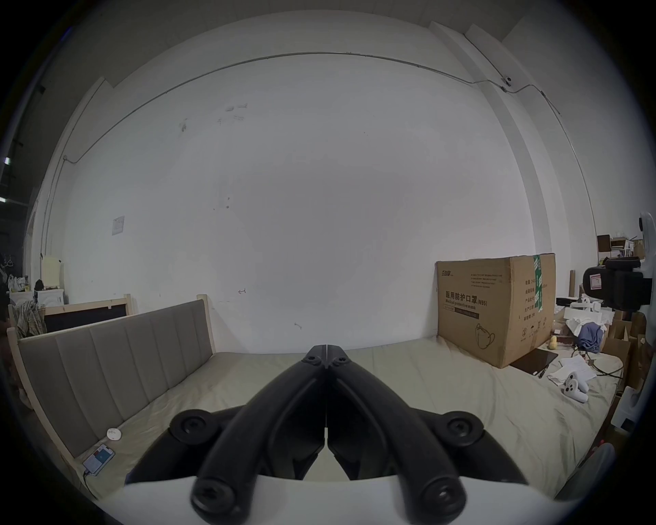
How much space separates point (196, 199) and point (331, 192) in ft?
3.142

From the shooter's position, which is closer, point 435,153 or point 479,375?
point 479,375

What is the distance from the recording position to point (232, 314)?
3.647 feet

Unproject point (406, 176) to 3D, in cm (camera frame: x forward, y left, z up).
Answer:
(118.6, -53.4, 60.1)

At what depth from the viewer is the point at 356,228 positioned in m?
1.162

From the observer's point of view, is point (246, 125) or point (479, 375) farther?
point (246, 125)

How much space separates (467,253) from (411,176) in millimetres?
690

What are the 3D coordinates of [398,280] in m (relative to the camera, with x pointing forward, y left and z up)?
(1.163, -0.441, -0.109)

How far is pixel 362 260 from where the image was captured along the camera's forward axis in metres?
1.157

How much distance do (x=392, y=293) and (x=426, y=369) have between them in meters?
0.523

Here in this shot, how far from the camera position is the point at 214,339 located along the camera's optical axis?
109.6 centimetres

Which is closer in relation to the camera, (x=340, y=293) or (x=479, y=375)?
(x=479, y=375)

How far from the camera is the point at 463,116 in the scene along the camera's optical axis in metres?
1.229

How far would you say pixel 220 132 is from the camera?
1.151m

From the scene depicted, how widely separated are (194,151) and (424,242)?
1868 mm

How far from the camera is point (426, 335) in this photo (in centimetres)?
116.2

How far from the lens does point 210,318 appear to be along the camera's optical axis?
43.40 inches

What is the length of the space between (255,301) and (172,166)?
52.41 inches

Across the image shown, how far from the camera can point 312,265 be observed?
1.144 meters

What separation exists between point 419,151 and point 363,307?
1197mm

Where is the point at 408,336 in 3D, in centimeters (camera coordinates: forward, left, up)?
(115.5, -52.5, -48.4)
